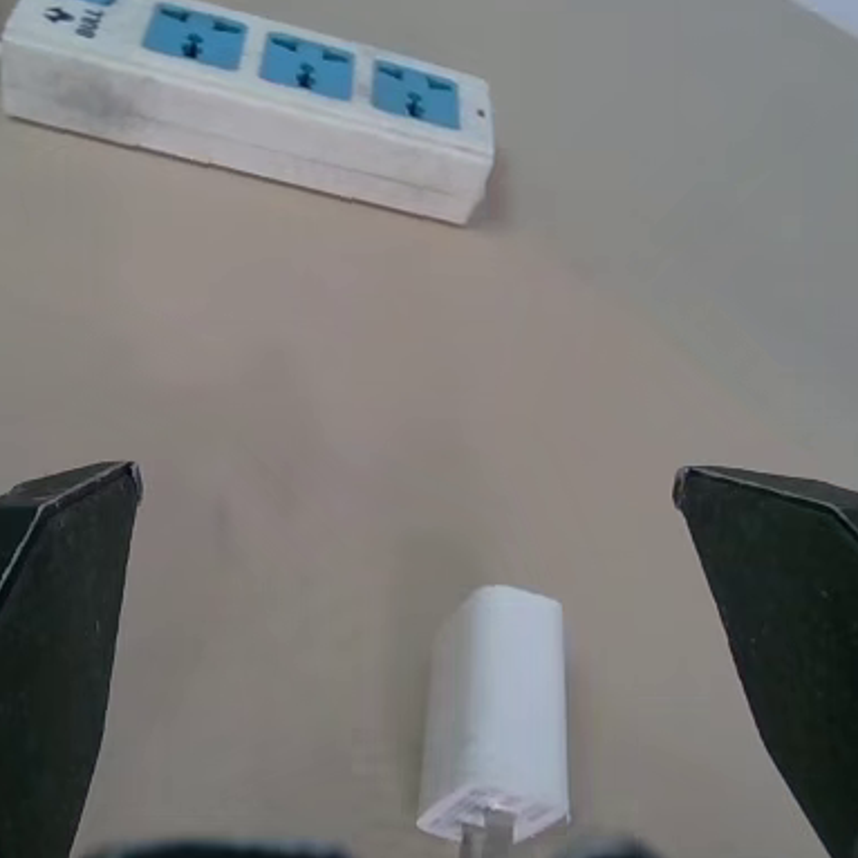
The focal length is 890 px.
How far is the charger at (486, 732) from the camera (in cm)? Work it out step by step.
True size ≈ 3.3 cm
Edge pixels: (424, 729), (565, 737)
Size in the image = √((565 - 424)² + (737 - 729)²) = 141 px
Depth = focal length × true size / size in the image = 890 × 3.3 / 141 = 20.8 cm
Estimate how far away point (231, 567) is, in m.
0.22
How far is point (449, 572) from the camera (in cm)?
24.1
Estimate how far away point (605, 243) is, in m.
0.36
